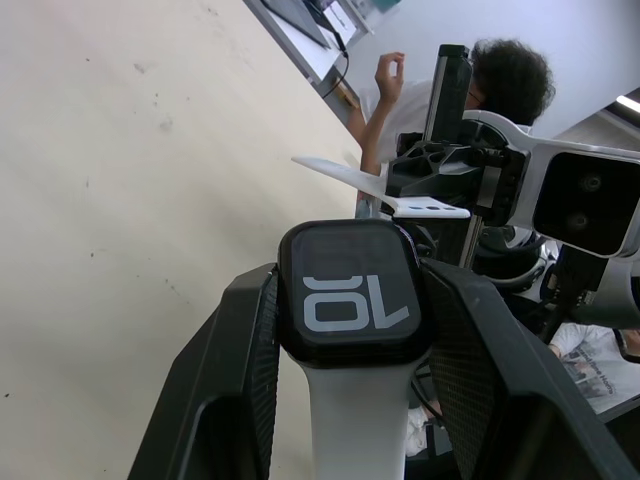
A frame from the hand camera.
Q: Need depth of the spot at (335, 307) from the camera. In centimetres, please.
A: 8.8 centimetres
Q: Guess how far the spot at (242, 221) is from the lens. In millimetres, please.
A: 297 millimetres
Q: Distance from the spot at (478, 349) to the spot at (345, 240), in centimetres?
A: 4.7 centimetres
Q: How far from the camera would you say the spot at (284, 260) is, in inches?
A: 3.9 inches
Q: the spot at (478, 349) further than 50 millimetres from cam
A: yes
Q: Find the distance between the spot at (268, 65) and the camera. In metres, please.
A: 0.535 metres
